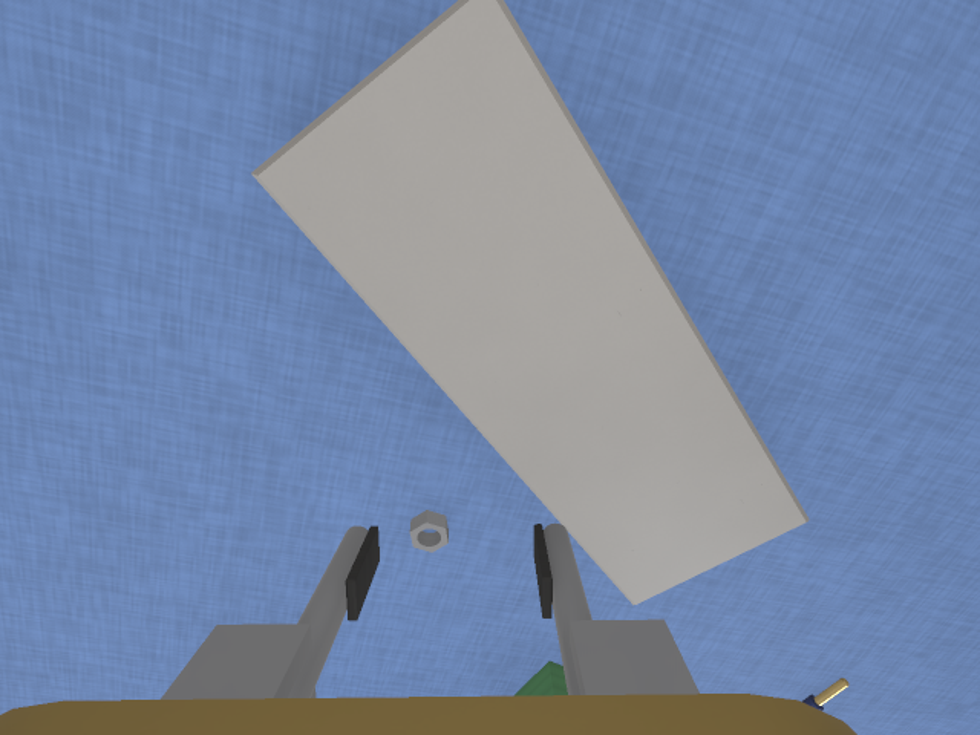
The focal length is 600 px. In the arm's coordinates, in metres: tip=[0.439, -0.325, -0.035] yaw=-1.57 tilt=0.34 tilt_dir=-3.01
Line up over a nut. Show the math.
Nut: pixel (429, 538)
Going straight down, the gripper lands at: (456, 422)
Error right in the image ~ -0.012 m
Error up in the image ~ -0.049 m
Image right, in the arm's axes = (cos(yaw), sin(yaw)) = (cos(-1.57), sin(-1.57)) = (0.001, -1.000)
Image up, in the arm's axes = (-sin(yaw), cos(yaw)) = (1.000, 0.001)
Move = error right * image right + error up * image up = -0.012 * (0.001, -1.000) + (-0.049) * (1.000, 0.001) = (-0.049, 0.012) m
Goal = tip + move = (0.439, -0.325) + (-0.049, 0.012) = (0.390, -0.313) m
Length of the move = sqrt((-0.049)**2 + 0.012**2) = 0.050 m
Lined up to begin with (within 0.02 m)? 0.050 >= 0.02, so no
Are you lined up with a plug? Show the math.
Plug: pixel (826, 694)
Going straight down, the gripper lands at: (456, 422)
Error right in the image ~ 0.165 m
Error up in the image ~ -0.156 m
Image right, in the arm's axes = (cos(yaw), sin(yaw)) = (cos(-1.57), sin(-1.57)) = (0.001, -1.000)
Image up, in the arm's axes = (-sin(yaw), cos(yaw)) = (1.000, 0.001)
Move = error right * image right + error up * image up = 0.165 * (0.001, -1.000) + (-0.156) * (1.000, 0.001) = (-0.156, -0.165) m
Goal = tip + move = (0.439, -0.325) + (-0.156, -0.165) = (0.283, -0.490) m
Length of the move = sqrt((-0.156)**2 + (-0.165)**2) = 0.227 m
Lined up (within 0.02 m)? 0.227 >= 0.02, so no
